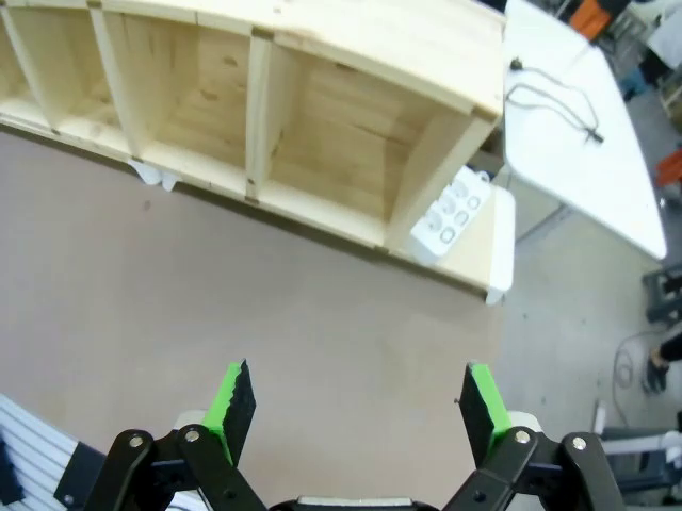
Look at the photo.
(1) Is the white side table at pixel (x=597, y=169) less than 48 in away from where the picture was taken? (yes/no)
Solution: yes
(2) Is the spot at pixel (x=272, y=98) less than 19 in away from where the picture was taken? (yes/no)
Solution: yes
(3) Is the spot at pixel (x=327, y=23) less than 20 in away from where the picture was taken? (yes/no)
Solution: yes
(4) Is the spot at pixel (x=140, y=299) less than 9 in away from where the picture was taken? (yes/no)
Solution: no
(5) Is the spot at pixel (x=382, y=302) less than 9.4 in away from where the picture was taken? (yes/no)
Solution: no
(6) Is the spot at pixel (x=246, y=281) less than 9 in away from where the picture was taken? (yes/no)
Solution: no
